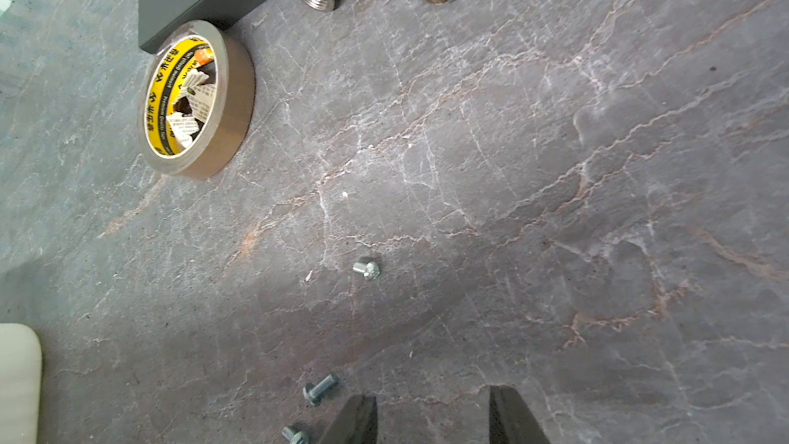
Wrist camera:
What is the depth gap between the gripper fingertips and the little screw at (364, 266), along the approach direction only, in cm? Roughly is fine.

9cm

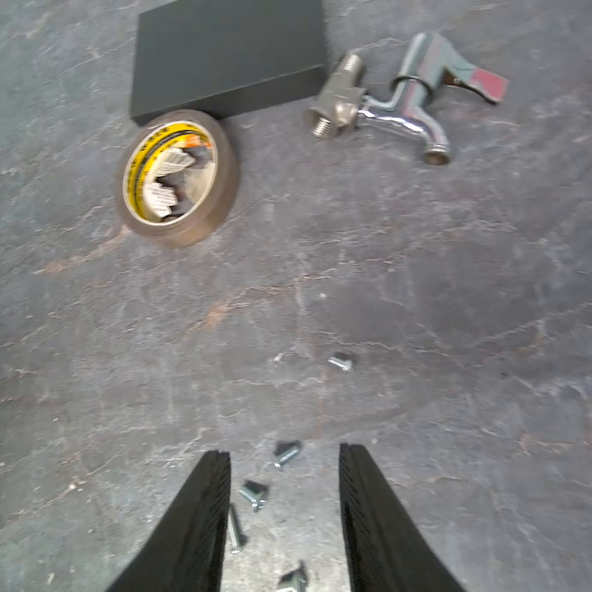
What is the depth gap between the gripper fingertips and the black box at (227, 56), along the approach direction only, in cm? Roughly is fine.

24cm

